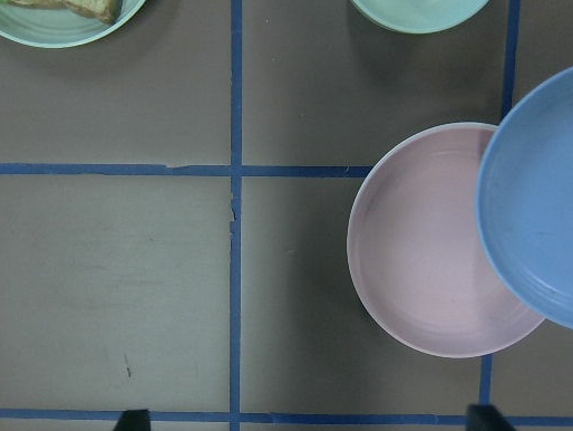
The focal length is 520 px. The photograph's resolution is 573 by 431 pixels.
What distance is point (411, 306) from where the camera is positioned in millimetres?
483

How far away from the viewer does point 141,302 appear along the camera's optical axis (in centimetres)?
48.5

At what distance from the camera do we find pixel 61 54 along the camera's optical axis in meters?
0.461

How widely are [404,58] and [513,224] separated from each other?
17.3 cm

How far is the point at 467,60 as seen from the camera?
0.470 metres

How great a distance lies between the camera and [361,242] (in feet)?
1.533

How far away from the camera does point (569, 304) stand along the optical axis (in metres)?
0.412

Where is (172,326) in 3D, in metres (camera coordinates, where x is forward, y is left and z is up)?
(0.488, 0.109, -0.106)

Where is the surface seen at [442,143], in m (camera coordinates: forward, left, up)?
(0.457, -0.135, 0.062)

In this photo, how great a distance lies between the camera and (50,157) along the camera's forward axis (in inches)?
18.50

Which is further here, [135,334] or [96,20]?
[135,334]

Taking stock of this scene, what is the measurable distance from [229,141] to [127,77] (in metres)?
0.107

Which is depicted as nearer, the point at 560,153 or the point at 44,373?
the point at 560,153

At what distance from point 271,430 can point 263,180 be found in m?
0.244

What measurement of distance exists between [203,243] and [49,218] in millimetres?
146

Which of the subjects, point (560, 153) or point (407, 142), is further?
point (407, 142)

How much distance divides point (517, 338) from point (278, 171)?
26.2 cm

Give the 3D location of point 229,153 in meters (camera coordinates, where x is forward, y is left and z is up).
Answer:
(0.474, 0.053, 0.057)

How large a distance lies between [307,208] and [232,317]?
0.413 feet

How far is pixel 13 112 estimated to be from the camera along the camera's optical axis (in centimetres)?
46.5

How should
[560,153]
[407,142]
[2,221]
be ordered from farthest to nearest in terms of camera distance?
[2,221] → [407,142] → [560,153]

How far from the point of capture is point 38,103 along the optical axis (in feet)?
1.524

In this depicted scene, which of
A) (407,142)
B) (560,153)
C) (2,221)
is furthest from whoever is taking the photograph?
(2,221)
